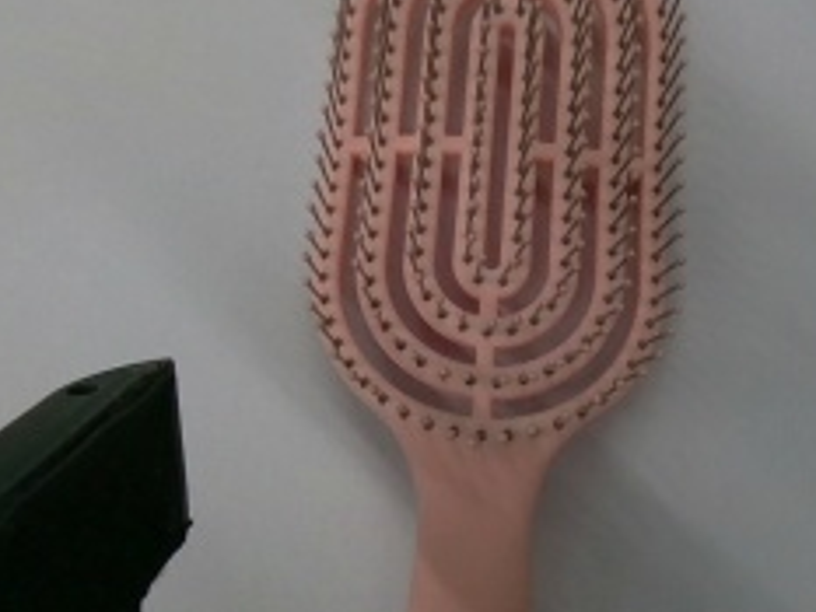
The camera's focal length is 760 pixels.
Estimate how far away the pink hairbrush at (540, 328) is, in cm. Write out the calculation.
Actual span ≈ 6.7 cm
Opposite edges: (323, 328), (667, 328)
Apparent span = 667 − 323 = 344 px
Depth = focal length × actual span / apparent span = 760 × 6.7 / 344 = 14.8 cm
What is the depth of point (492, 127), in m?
0.154
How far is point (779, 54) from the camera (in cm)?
16.8
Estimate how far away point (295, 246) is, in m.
0.161
